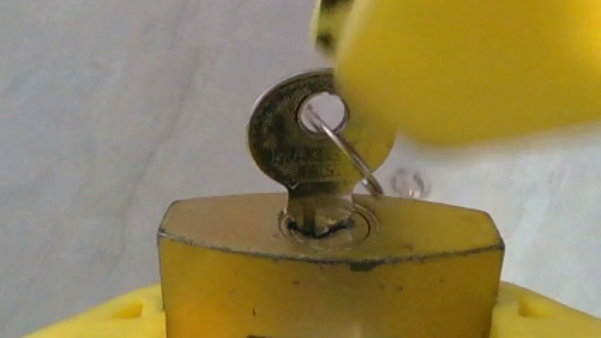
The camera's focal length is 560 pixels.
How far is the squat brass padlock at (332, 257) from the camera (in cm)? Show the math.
True span ≈ 4.5 cm
Endpoints: (160, 257), (501, 257)
Span in pixels = 501 - 160 = 341 px
Depth = focal length × true span / span in pixels = 560 × 4.5 / 341 = 7.4 cm
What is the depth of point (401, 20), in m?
0.045
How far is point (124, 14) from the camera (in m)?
0.498
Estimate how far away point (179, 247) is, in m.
0.073
